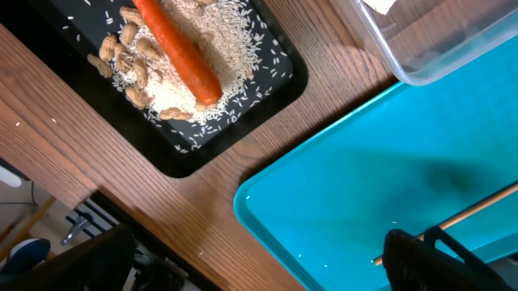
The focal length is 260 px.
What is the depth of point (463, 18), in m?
0.248
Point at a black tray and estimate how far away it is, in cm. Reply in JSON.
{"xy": [33, 18], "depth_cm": 24.5}
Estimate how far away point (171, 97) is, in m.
0.278
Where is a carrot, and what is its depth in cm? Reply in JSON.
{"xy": [198, 77], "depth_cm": 24.1}
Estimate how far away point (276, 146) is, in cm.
31.2
